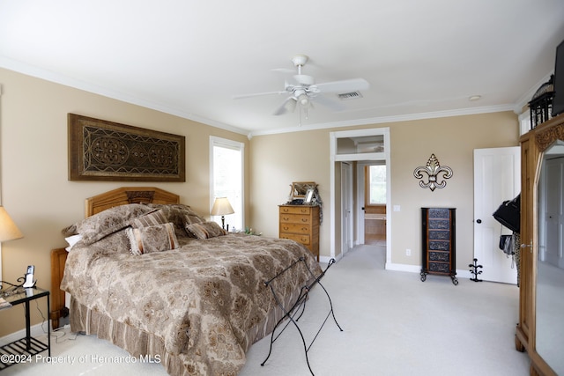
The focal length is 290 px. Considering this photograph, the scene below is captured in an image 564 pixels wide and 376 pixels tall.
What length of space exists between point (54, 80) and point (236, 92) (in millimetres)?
1980

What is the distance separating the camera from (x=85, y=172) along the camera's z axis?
334cm

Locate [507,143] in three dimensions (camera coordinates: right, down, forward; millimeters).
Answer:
(3484, -682, 4461)

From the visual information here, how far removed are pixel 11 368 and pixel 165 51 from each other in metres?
3.00

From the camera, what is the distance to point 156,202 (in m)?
4.14

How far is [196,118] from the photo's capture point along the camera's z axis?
195 inches

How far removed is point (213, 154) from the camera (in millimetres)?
5391

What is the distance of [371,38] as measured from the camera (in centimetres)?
244

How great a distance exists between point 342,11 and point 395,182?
12.0 ft

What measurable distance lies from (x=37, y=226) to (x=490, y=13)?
14.6 ft

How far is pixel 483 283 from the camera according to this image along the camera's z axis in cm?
437

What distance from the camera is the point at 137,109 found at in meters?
3.98

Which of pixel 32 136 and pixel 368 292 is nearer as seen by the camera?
pixel 32 136

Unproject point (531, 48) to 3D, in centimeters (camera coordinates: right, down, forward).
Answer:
(227, -127, 262)

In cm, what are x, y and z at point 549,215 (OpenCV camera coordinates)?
(191, 20, 206)

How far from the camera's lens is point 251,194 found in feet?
21.1

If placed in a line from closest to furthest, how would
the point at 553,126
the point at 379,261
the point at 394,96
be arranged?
the point at 553,126 → the point at 394,96 → the point at 379,261

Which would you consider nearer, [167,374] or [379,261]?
[167,374]

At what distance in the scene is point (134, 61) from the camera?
9.39ft

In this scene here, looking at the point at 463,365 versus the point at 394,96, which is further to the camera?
the point at 394,96

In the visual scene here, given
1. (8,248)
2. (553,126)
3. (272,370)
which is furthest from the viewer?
(8,248)

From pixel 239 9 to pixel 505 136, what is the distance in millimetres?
4493

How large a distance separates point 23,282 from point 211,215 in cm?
261
